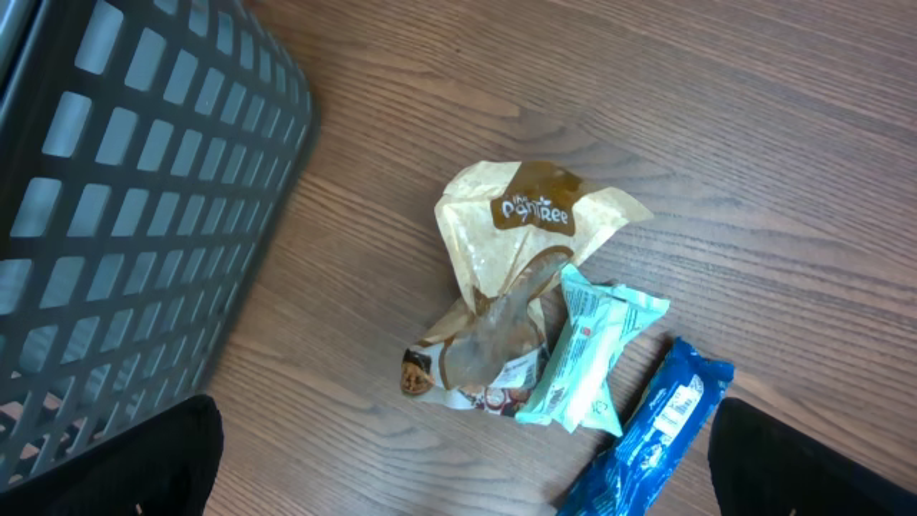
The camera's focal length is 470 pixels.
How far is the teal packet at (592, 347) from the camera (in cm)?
35.0
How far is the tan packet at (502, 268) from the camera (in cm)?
32.3
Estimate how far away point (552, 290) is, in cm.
38.1
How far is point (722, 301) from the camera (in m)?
0.362
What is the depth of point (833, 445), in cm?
35.2
